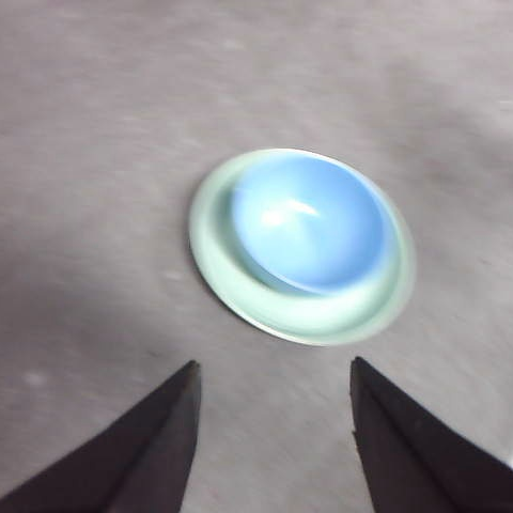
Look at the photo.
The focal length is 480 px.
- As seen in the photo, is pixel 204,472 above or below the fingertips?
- below
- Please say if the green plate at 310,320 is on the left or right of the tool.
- right
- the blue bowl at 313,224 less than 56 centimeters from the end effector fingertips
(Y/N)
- Y
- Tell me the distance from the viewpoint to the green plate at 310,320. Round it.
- 42 centimeters
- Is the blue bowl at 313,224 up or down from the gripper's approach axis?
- down
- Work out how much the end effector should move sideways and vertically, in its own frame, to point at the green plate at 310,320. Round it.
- right 3 centimeters / down 13 centimeters
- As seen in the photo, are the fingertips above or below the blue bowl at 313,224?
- below
